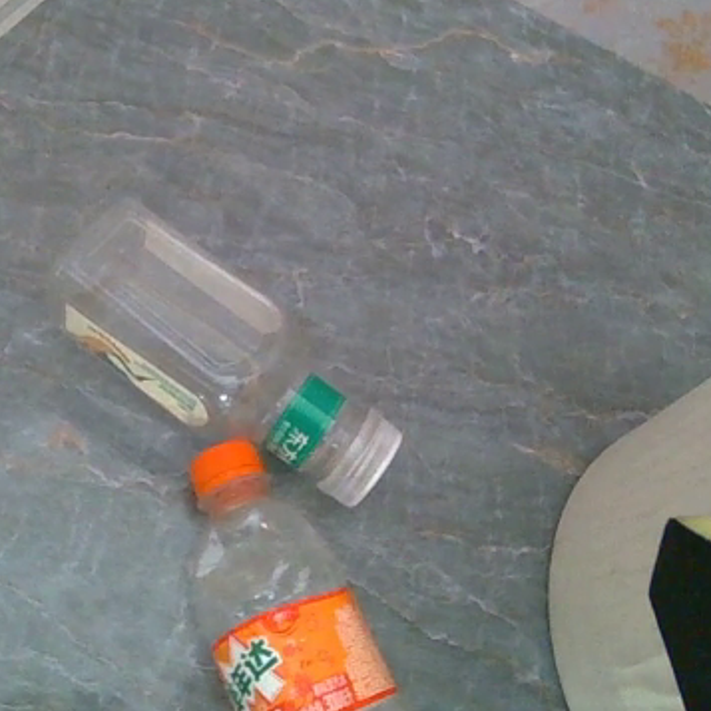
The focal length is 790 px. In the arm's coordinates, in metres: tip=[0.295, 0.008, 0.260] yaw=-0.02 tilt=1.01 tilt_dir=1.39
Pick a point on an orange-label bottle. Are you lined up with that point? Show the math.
Orange-label bottle: pixel (297, 638)
Going straight down, the gripper lands at: (123, 679)
Gap right in the image ≈ 0.057 m
Gap up in the image ≈ 0.010 m
Image right, in the arm's axes = (cos(yaw), sin(yaw)) = (cos(-0.02), sin(-0.02)) = (1.000, -0.020)
Image up, in the arm's axes = (-sin(yaw), cos(yaw)) = (0.020, 1.000)
Move = gap right · image right + gap up · image up = 0.057 · (1.000, -0.020) + 0.010 · (0.020, 1.000) = (0.057, 0.009) m
Goal = tip + move = (0.295, 0.008) + (0.057, 0.009) = (0.352, 0.017) m
Length of the move = √(0.057² + 0.009²) = 0.058 m
Lined up (within 0.02 m)? 0.058 ≥ 0.02, so no
